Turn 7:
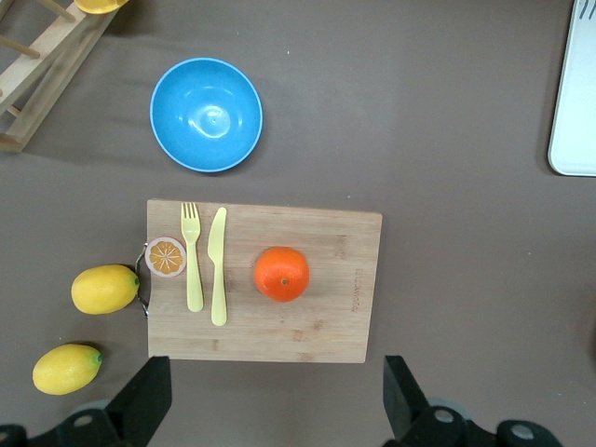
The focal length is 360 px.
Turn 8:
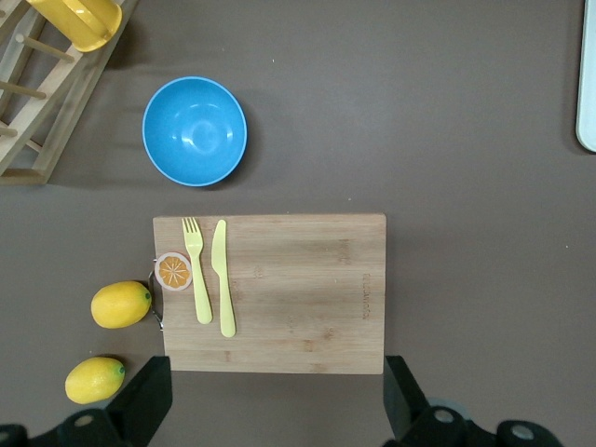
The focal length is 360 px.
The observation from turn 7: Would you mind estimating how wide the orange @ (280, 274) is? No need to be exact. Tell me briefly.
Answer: 7 centimeters wide.
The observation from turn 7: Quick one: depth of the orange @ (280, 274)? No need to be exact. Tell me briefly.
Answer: About 47 centimeters from the camera.
